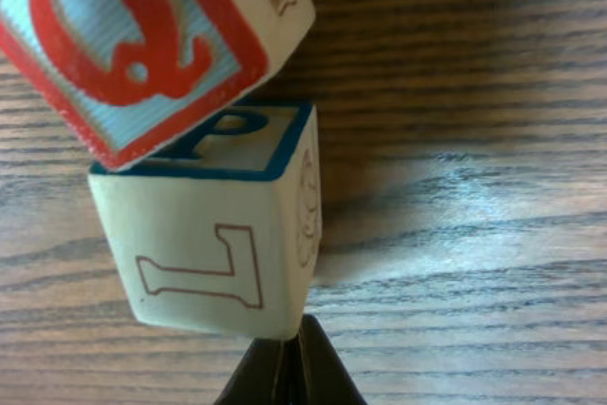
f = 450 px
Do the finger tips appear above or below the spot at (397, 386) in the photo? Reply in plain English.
The finger tips appear above the spot at (397, 386) in the photo.
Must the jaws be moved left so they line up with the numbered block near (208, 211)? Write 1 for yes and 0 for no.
1
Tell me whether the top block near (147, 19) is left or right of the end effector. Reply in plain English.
For alignment with the top block near (147, 19), the direction of travel is left.
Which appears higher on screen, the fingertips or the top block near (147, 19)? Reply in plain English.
The top block near (147, 19) is higher in the picture.
